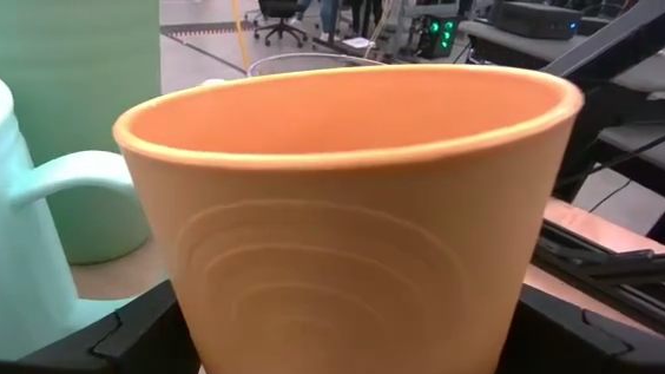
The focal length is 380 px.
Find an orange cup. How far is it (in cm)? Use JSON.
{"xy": [342, 184], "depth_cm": 4.7}
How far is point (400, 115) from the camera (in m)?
0.10
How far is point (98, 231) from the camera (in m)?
0.17
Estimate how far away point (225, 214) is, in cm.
5.3
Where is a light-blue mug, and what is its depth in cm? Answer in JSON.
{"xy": [5, 306], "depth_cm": 9.1}
